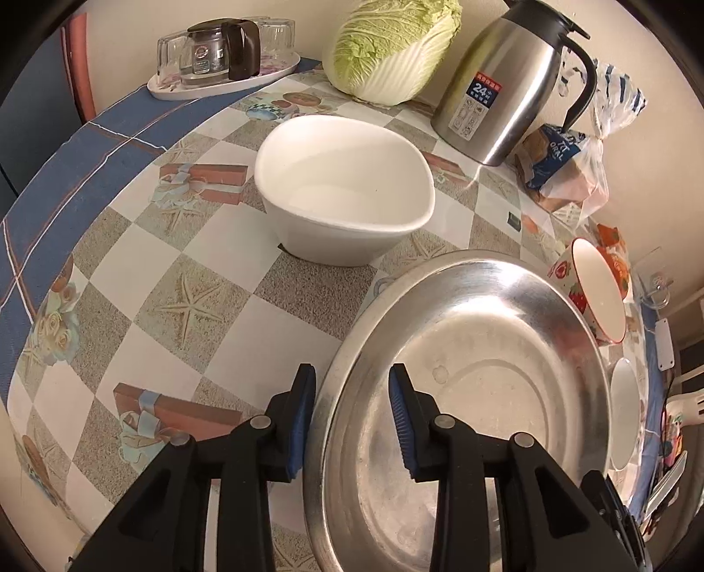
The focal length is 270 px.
Operator: Need depth of the spot at (344, 304) from the camera.
Robot: 17.9 cm
Operator: What distance separates the spot at (135, 274) from the spot at (344, 304)?
Robot: 15.7 cm
Operator: 30 cm — is the spot at (301, 484) closer than that to the camera?
Robot: yes
Operator: Report the depth value at the spot at (135, 274).
Robot: 14.9 cm
Operator: How far does the spot at (370, 509) sit from the spot at (539, 261)?
Robot: 29.1 cm
